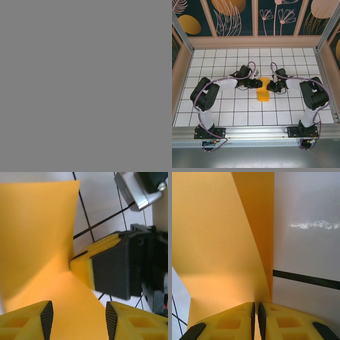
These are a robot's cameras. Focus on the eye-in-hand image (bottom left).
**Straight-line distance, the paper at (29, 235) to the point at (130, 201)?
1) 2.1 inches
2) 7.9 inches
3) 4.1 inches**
3

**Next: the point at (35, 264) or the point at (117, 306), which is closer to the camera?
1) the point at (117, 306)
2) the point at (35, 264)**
1

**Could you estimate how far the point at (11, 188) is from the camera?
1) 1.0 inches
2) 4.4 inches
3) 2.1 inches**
2

